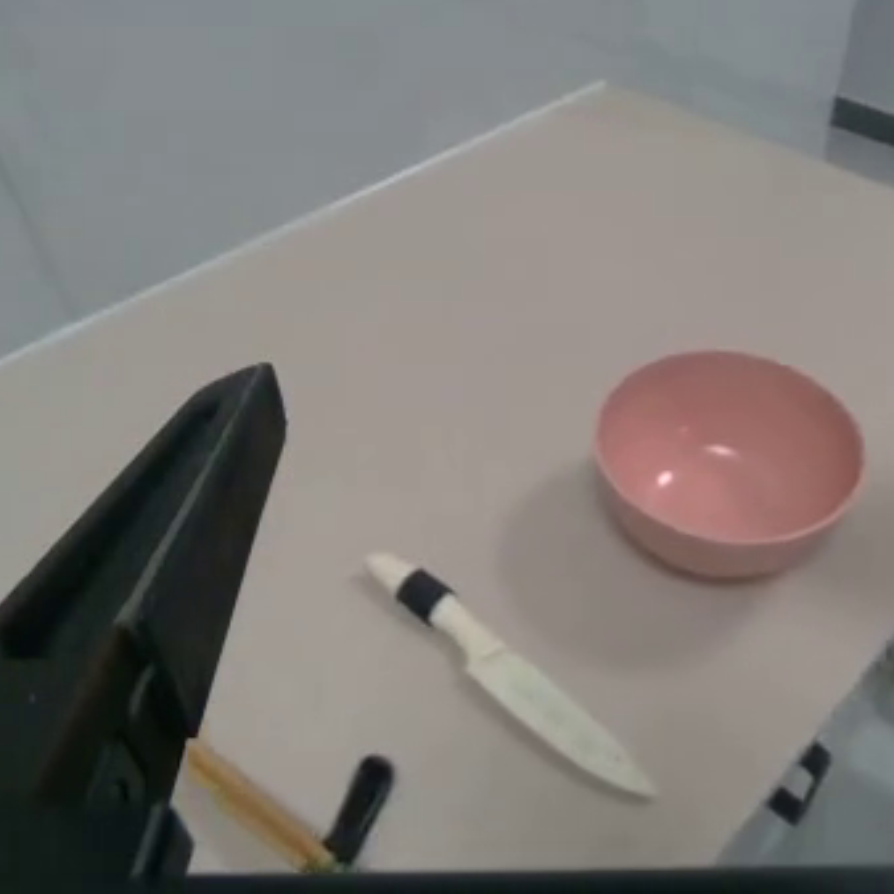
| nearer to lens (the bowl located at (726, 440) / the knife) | the knife |
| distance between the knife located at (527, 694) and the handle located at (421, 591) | 85 mm |
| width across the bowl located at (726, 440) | 146 mm |
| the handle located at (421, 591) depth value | 489 mm |
